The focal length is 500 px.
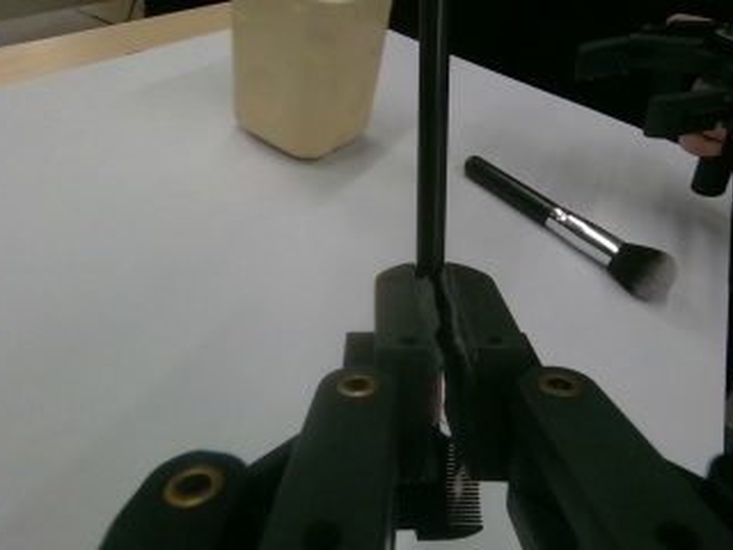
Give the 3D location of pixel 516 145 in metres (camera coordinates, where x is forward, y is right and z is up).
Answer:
(0.430, 0.131, 0.113)

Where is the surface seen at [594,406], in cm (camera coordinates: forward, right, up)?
(6.4, 3.0, -1.7)

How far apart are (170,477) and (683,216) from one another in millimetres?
448

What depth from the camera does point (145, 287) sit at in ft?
0.811

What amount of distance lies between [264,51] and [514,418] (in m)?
0.297

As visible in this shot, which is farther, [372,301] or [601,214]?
[601,214]

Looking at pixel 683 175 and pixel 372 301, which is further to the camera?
pixel 683 175

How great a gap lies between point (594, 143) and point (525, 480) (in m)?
0.466

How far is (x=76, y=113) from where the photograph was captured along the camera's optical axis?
342 mm

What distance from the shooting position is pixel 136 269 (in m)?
0.254

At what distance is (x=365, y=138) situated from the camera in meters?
0.391

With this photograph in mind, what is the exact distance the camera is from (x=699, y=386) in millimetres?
267

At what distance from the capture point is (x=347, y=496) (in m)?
0.052

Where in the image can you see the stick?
(429, 138)

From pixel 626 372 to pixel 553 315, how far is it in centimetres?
4.9

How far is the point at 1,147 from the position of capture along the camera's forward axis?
0.303m

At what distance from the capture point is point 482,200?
35.9 centimetres

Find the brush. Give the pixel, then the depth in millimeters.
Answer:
[573, 225], 332 millimeters

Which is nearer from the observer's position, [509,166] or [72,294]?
[72,294]
